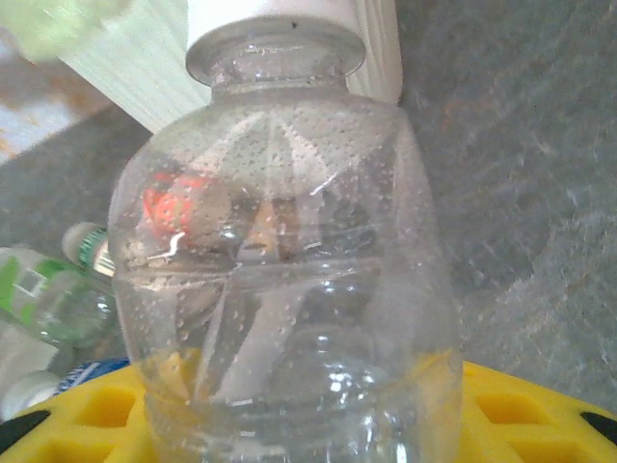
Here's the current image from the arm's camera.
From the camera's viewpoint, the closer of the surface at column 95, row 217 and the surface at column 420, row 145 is the surface at column 420, row 145.
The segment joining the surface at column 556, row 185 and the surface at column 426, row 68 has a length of 0.156m.
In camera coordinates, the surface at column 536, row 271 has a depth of 0.231m.
